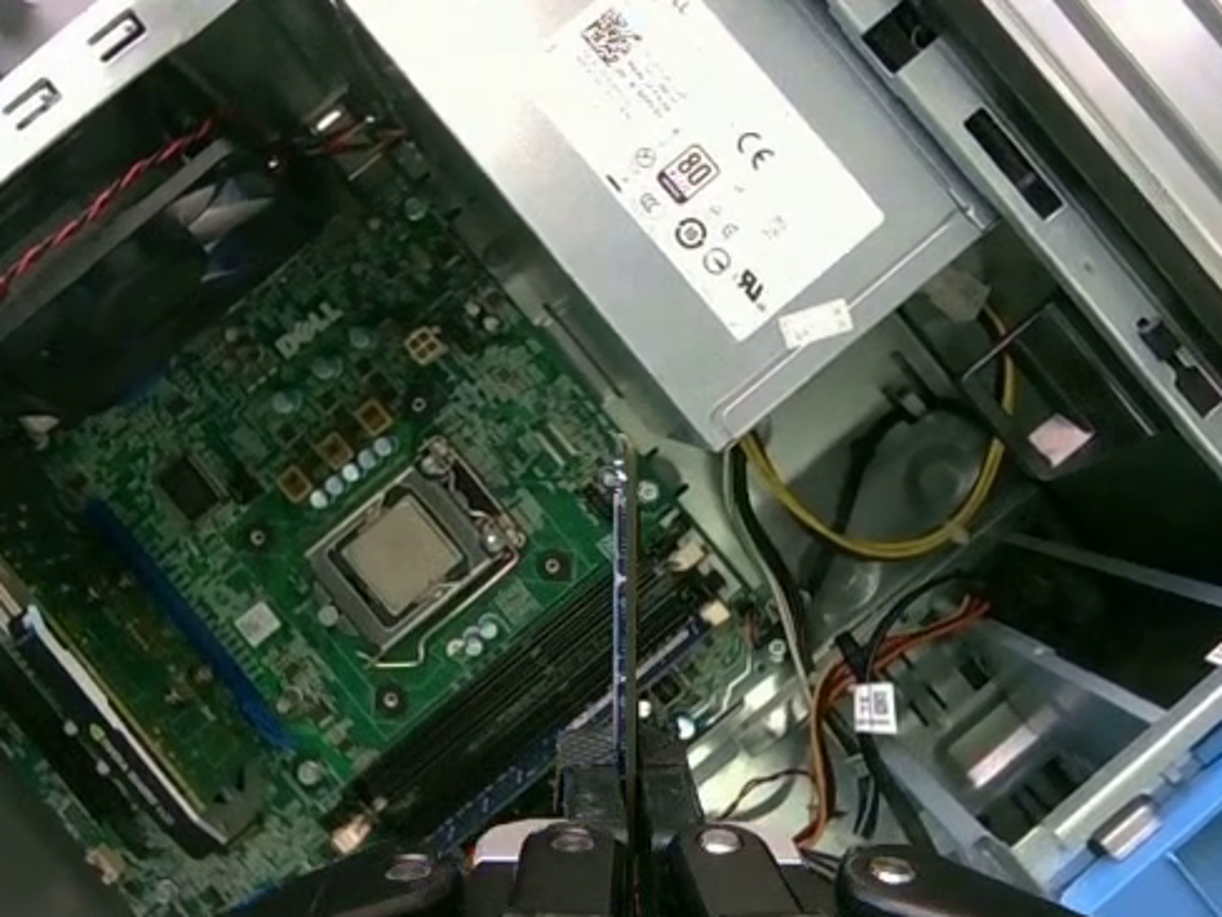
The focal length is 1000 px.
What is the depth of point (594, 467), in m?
0.356
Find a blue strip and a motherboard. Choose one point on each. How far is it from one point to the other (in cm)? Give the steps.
Blue strip: at (98, 512), depth ≈ 34.5 cm
Motherboard: at (276, 612), depth ≈ 35.4 cm
Difference in the image plane ≈ 7.0 cm
Depth difference = 35.4 - 34.5 = 0.9 cm
Total distance = √(difference in the image plane² + depth difference²) = √(7.0² + 0.9²) = 7.1 cm
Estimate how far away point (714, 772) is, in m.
0.364
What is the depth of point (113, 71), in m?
0.202
